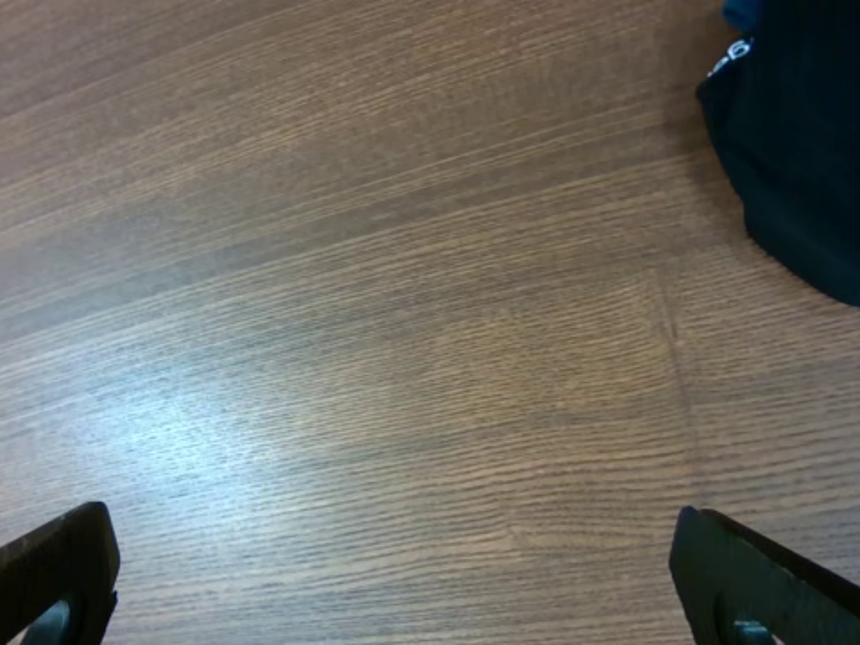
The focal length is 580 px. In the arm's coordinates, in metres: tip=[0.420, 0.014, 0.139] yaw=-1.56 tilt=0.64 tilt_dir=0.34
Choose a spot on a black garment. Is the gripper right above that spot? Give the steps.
Black garment: at (844, 110)
Going straight down, the gripper lands at: (493, 466)
Gap right in the image ≈ 0.127 m
Gap up in the image ≈ 0.126 m
Image right, in the arm's axes = (cos(yaw), sin(yaw)) = (cos(-1.56), sin(-1.56)) = (0.011, -1.000)
Image up, in the arm's axes = (-sin(yaw), cos(yaw)) = (1.000, 0.011)
Move = gap right × image right + gap up × image up = 0.127 × (0.011, -1.000) + 0.126 × (1.000, 0.011) = (0.127, -0.126) m
Goal = tip + move = (0.420, 0.014) + (0.127, -0.126) = (0.547, -0.112) m
Length of the move = √(0.127² + (-0.126)²) = 0.179 m
Lined up (within 0.02 m)? 0.179 ≥ 0.02, so no
